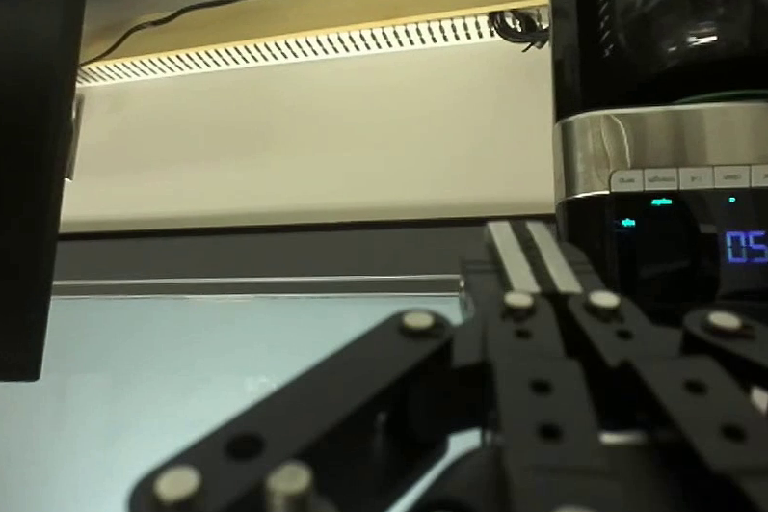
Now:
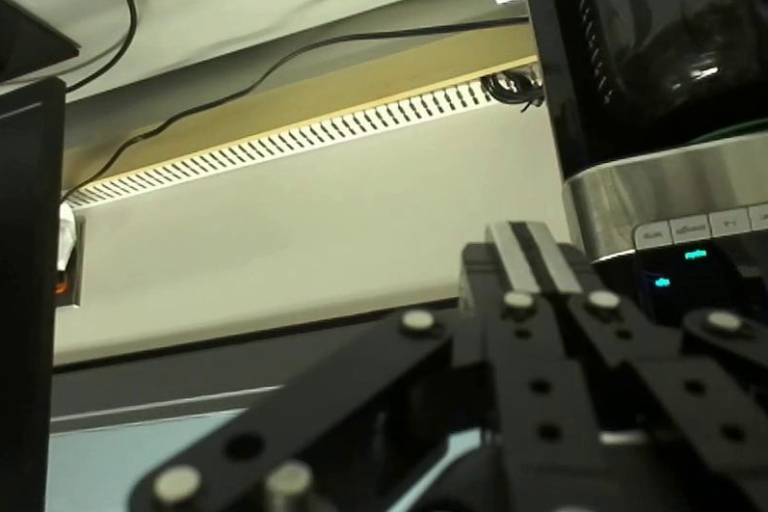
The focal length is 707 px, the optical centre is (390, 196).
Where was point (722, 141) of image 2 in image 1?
[703, 105]
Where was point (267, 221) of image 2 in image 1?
[264, 123]
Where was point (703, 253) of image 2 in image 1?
[668, 201]
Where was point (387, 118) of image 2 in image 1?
[393, 39]
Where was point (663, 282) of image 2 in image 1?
[629, 222]
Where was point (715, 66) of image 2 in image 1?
[711, 35]
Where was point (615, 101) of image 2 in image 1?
[614, 55]
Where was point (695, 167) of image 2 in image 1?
[675, 125]
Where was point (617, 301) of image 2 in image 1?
on the gripper
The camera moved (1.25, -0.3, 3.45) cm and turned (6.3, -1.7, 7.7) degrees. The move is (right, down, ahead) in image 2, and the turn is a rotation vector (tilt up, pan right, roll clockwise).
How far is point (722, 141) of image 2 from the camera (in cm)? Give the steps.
Same point in image 1: (703, 105)
Lens distortion: small
With the camera's turn undone = (703, 105) rotated by (-6.3, 1.7, -7.7) degrees = (715, 140)
Shift in x = 715 − 722 = -7 px, too small to triangulate
Estimated depth ≈ 31.6 cm
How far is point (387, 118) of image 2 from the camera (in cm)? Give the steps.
Same point in image 1: (393, 39)
Lens distortion: small
With the camera's turn undone = (393, 39) rotated by (-6.3, 1.7, -7.7) degrees = (398, 118)
Shift in x = 398 − 387 = 11 px
Pixels from centre = 398 − 390 = 8 px
Depth = (focal length × move right − pixels from centre × move ahead) ÷ shift = (707 × 1.25 − 8 × 3.45) ÷ 11 = (883.75 − 27.6) ÷ 11 = 856.15 ÷ 11 = 77.8 cm
